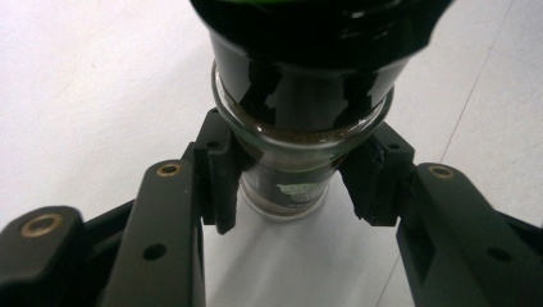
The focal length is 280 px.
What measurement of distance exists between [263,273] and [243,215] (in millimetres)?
26

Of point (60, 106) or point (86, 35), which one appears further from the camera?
point (86, 35)

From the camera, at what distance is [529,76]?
0.16 metres

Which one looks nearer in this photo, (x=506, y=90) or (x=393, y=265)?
(x=393, y=265)

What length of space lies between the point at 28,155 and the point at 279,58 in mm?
163

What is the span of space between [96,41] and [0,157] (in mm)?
84

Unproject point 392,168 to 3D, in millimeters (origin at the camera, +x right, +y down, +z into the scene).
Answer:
(31, 4, 71)

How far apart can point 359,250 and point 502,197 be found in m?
0.08

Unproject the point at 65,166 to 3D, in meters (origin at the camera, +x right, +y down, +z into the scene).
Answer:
(-0.103, 0.007, 0.138)

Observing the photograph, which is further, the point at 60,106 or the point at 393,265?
the point at 60,106

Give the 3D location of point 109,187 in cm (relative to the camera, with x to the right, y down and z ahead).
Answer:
(-7.9, 1.6, 13.4)

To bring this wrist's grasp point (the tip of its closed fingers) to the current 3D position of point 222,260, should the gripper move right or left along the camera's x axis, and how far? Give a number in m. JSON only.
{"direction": "left", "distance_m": 0.026}

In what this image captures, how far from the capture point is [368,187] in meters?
0.08

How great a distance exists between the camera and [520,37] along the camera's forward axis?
0.18m

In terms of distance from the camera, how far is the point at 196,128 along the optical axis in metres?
0.15

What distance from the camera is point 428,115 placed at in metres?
0.15

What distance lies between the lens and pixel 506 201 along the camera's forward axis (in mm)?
132

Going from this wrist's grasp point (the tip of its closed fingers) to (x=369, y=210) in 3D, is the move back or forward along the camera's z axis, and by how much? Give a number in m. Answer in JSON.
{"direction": "back", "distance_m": 0.031}

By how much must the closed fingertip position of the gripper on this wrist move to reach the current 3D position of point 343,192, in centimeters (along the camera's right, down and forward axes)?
(3.0, 2.3, 2.6)

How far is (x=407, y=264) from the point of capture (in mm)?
66

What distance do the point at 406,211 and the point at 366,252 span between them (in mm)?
63

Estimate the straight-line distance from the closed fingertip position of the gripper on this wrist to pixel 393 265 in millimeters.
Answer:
73

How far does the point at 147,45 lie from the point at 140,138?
0.07m

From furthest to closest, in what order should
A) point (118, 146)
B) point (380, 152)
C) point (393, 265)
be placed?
point (118, 146) → point (393, 265) → point (380, 152)

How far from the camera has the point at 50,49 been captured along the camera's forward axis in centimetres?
16.9

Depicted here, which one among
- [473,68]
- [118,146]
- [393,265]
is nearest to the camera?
[393,265]

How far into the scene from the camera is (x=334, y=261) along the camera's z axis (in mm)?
120
